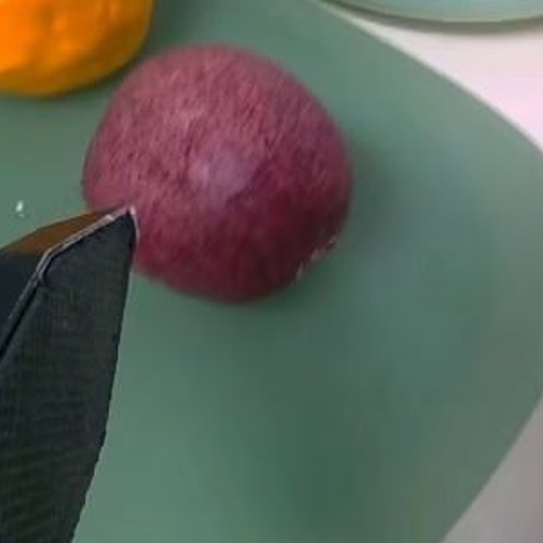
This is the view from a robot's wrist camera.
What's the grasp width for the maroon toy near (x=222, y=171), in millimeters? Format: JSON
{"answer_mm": 60}
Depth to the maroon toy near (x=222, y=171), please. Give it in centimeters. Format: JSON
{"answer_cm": 15}
